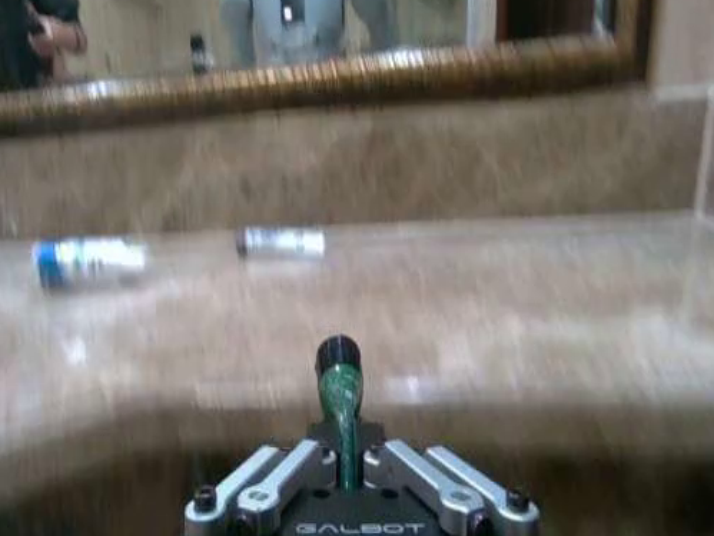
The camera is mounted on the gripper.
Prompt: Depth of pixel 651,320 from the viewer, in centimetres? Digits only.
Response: 37.7

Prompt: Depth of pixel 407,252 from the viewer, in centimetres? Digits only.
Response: 56.5

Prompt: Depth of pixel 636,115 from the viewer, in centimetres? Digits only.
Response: 61.0

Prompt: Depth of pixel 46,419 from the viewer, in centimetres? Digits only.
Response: 30.6

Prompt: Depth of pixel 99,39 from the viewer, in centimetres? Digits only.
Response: 211.8

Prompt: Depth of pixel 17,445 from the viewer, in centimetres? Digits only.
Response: 29.8

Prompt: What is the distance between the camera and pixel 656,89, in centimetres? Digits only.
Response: 61.1

